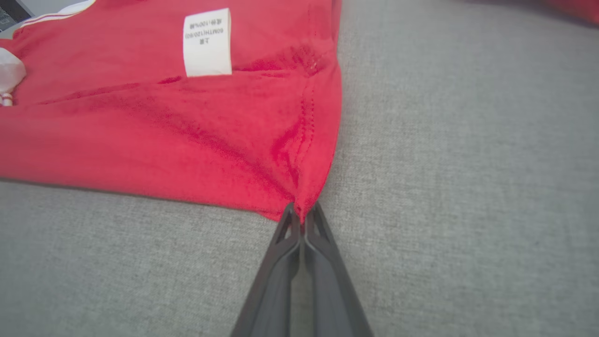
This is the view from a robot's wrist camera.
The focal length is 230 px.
The camera is separated from pixel [47, 194] by 15.1 cm.
The camera is separated from pixel [50, 135] by 14.6 cm.
The camera is separated from pixel [253, 20] by 15.5 cm.
The camera is separated from pixel [224, 260] by 10.6 cm.
